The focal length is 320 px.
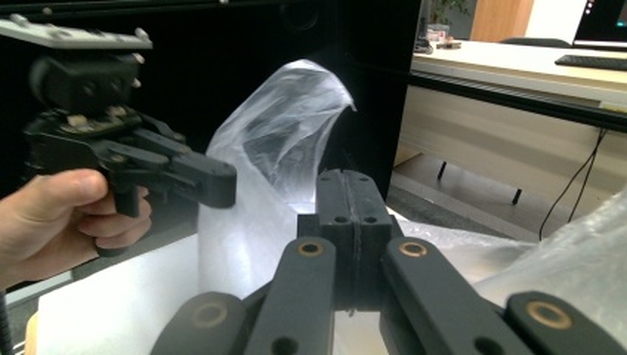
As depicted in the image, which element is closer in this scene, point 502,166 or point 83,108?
point 83,108

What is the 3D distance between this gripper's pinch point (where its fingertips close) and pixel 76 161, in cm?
17.0

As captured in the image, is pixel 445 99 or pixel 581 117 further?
pixel 445 99

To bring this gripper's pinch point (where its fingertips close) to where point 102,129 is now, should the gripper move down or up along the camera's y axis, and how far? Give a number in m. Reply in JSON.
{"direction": "up", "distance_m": 0.037}

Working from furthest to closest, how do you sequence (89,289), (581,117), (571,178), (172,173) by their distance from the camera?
(571,178) > (581,117) > (89,289) > (172,173)

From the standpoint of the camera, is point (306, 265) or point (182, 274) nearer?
point (306, 265)

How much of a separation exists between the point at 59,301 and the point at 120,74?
1.403 ft

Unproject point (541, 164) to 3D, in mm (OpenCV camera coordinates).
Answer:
(947, -50, 1319)

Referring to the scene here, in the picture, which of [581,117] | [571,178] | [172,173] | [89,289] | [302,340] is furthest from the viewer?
[571,178]

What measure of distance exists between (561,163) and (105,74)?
1542 millimetres

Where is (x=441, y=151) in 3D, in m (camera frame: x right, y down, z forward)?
(0.670, -0.133, 1.674)

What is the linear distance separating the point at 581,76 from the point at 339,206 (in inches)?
58.07

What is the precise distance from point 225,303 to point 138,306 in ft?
1.573

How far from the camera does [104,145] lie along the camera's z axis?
193 mm

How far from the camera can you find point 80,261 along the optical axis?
0.248 meters

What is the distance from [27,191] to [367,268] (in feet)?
0.746

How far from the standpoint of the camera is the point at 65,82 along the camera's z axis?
0.604ft

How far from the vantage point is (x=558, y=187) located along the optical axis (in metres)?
1.297

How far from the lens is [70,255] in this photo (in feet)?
0.782

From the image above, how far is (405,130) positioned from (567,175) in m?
0.775

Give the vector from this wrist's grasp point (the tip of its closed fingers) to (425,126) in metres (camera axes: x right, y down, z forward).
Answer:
(0.588, -0.276, 1.595)

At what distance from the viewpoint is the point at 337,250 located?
8.1 centimetres

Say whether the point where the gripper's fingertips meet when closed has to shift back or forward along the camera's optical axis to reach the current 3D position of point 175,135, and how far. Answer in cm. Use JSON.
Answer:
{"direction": "forward", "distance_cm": 11.4}

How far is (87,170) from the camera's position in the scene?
185mm

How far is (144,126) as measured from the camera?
0.229 meters

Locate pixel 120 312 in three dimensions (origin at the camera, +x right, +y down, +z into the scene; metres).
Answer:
(-0.265, 0.187, 0.439)

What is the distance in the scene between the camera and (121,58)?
0.692ft
